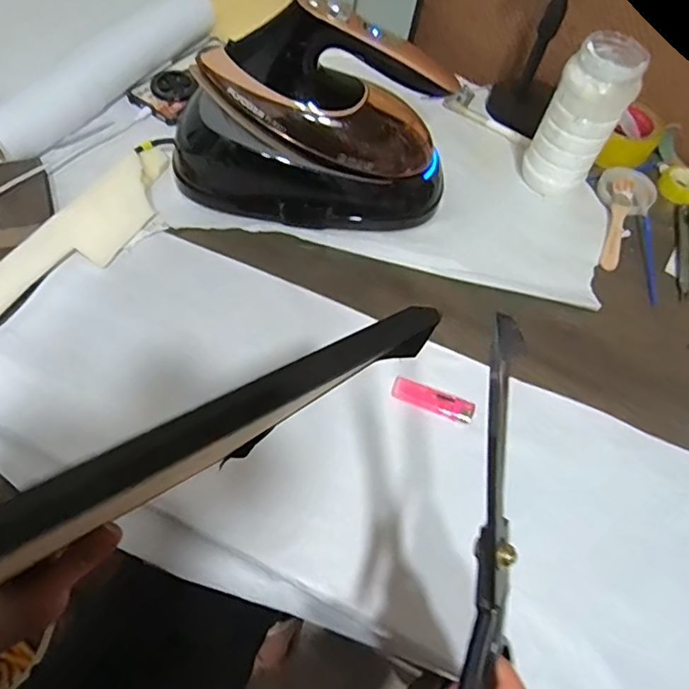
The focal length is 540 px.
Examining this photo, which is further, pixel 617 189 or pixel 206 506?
pixel 617 189

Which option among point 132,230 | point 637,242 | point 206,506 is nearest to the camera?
point 206,506

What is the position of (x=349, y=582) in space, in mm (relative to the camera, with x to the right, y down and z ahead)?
(4, 189, 430)

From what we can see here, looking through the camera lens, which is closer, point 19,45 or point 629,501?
point 629,501

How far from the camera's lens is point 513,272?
23.99 inches

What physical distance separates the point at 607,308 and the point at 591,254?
0.074 meters

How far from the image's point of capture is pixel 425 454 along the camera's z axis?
0.491 m

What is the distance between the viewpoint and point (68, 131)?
63.6 centimetres

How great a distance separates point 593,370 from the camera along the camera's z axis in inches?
21.97

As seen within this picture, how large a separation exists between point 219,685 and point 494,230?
54.2 centimetres

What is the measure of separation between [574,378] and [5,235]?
23.49 inches

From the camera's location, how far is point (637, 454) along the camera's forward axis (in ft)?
1.660

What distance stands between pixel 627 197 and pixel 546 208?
0.351 feet

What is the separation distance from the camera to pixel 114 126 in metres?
0.659

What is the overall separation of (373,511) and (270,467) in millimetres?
97

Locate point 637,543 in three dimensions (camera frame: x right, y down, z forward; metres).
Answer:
(0.248, 0.168, 0.458)

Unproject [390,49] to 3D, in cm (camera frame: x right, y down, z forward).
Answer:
(4.4, -27.7, 50.9)

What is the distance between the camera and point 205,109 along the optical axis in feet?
1.827

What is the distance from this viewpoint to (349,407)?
19.94 inches

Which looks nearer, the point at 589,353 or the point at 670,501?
the point at 670,501

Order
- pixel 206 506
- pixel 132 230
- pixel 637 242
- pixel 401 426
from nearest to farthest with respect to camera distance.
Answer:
pixel 206 506 < pixel 401 426 < pixel 132 230 < pixel 637 242

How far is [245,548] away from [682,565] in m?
0.360

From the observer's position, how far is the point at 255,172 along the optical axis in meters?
0.631
